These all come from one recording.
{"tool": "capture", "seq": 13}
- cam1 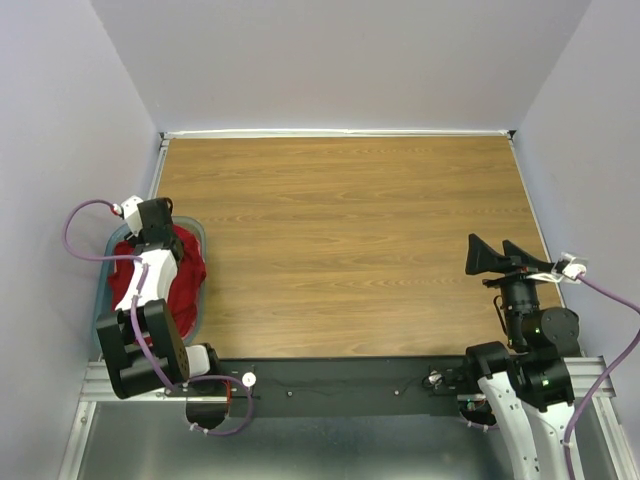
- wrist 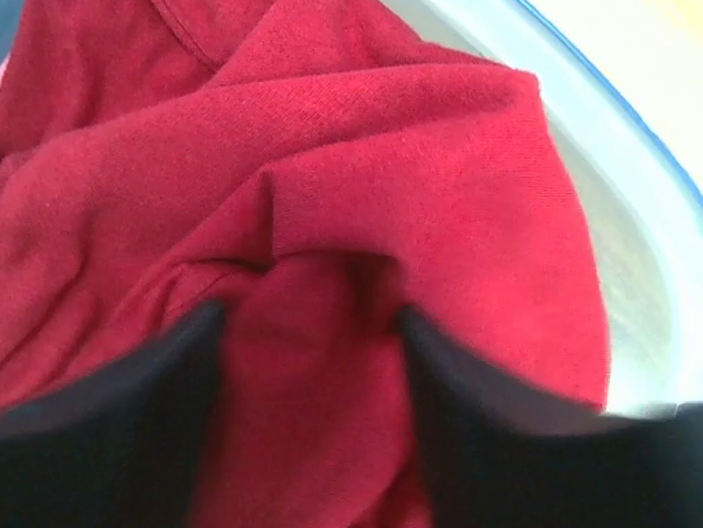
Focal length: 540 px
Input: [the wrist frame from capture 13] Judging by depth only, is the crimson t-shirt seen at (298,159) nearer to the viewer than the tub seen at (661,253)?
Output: yes
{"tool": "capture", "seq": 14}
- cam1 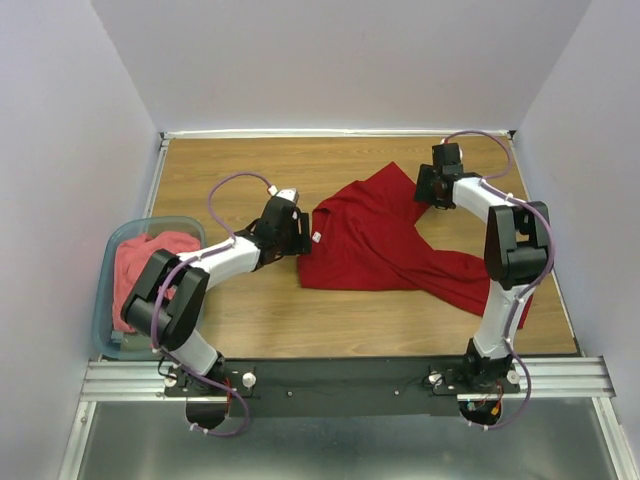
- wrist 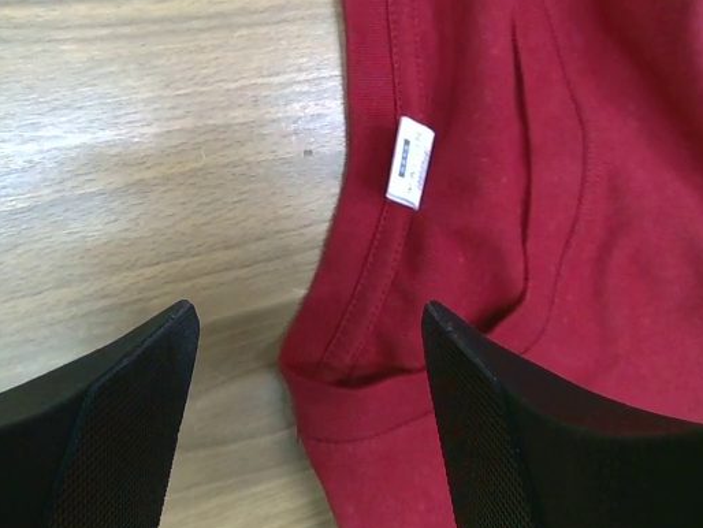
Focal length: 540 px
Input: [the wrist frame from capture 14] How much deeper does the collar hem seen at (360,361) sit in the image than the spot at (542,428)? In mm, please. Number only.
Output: 117
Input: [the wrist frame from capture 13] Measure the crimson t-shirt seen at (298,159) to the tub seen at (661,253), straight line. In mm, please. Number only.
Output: 176
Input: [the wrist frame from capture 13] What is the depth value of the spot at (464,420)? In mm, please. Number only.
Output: 80
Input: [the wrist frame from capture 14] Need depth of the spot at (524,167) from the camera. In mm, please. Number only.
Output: 189
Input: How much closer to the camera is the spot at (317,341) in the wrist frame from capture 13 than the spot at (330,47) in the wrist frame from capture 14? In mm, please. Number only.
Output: 38
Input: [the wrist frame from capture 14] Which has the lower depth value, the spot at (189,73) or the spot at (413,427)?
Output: spot at (189,73)
